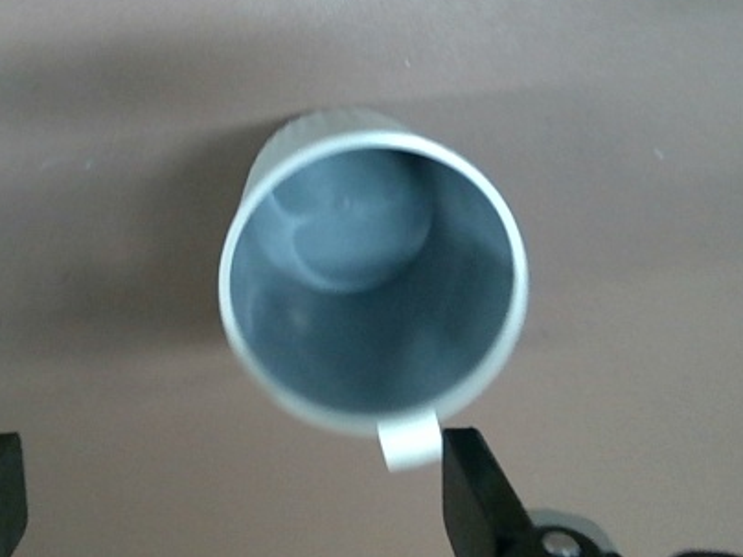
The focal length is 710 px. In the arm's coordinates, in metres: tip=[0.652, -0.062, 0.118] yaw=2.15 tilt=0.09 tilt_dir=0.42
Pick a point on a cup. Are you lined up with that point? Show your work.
Cup: at (374, 261)
Where the gripper would land: (245, 356)
Offset right in the picture: about 0.048 m
Offset up in the picture: about 0.002 m
Picture right, in the arm's axes = (cos(yaw), sin(yaw)) = (cos(2.15), sin(2.15)) = (-0.547, 0.837)
Picture up, in the arm's axes = (-sin(yaw), cos(yaw)) = (-0.837, -0.547)
Move = offset right * picture right + offset up * picture up = 0.048 * (-0.547, 0.837) + 0.002 * (-0.837, -0.547) = (-0.028, 0.039) m
New position = tip + move = (0.652, -0.062) + (-0.028, 0.039) = (0.624, -0.023) m
Distance to move = sqrt((-0.028)^2 + 0.039^2) = 0.048 m
Lined up (within 0.02 m)? 0.048 >= 0.02, so no
